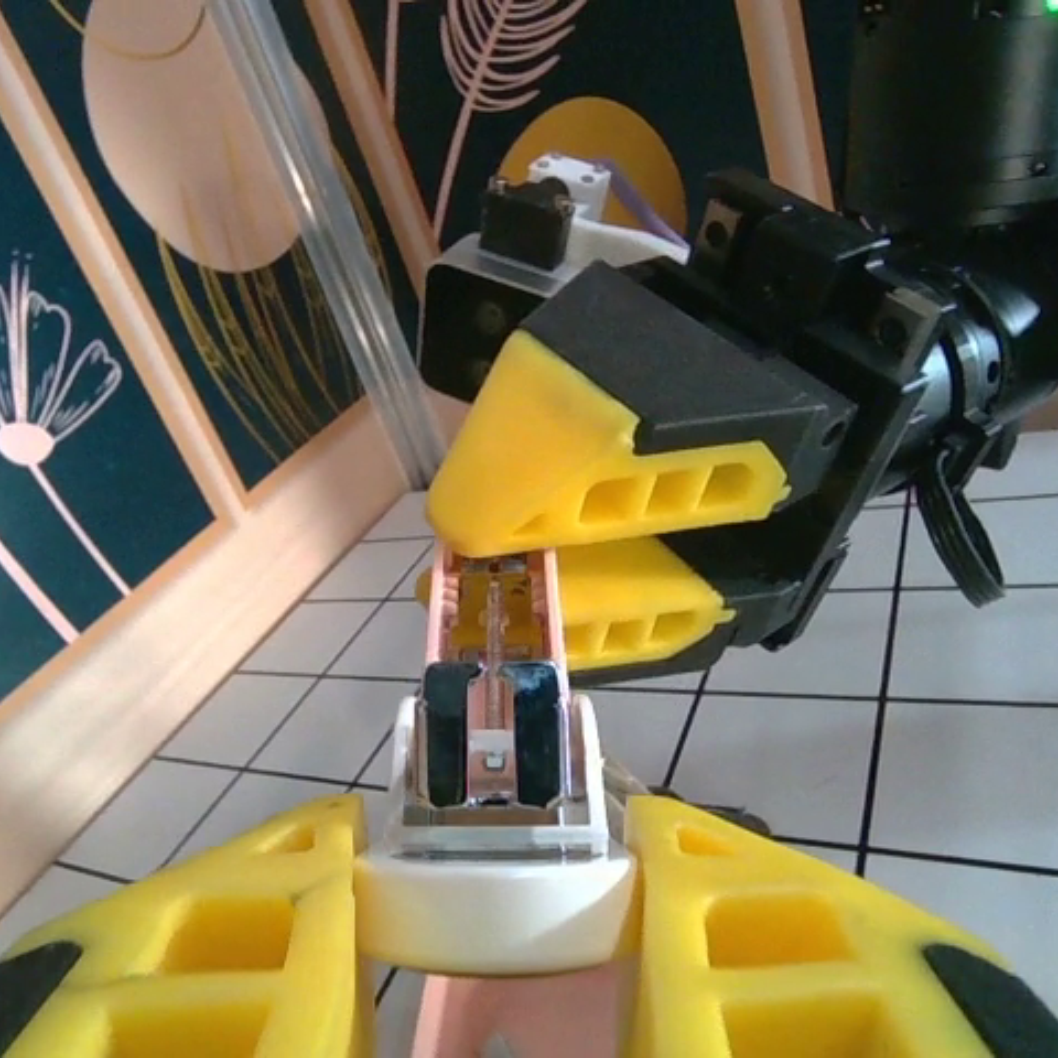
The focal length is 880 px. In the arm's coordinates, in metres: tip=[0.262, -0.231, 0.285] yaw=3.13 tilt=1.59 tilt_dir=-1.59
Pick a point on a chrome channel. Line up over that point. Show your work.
Chrome channel: pixel (492, 743)
Going straight down, the gripper lands at: (478, 851)
Offset right in the image: about 0.006 m
Offset up in the image: about 0.003 m
Image right, in the arm's axes = (cos(yaw), sin(yaw)) = (cos(3.13), sin(3.13)) = (-1.000, 0.012)
Image up, in the arm's axes = (-sin(yaw), cos(yaw)) = (-0.012, -1.000)
Move = offset right * image right + offset up * image up = 0.006 * (-1.000, 0.012) + 0.003 * (-0.012, -1.000) = (-0.006, -0.003) m
Target = tip + move = (0.262, -0.231) + (-0.006, -0.003) = (0.256, -0.234) m
Length of the move = sqrt((-0.006)^2 + (-0.003)^2) = 0.007 m
Already lined up (within 0.02 m)? 0.007 < 0.02, so yes
